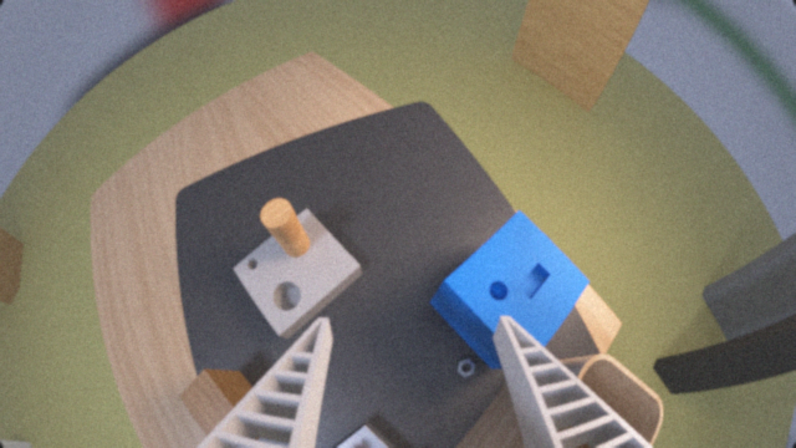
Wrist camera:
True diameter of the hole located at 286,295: 0.03m
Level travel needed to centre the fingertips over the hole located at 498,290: 0.09m
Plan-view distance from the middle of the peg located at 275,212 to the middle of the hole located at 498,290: 0.19m
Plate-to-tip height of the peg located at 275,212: 0.07m
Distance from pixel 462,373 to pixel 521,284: 0.10m
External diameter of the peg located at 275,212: 0.03m
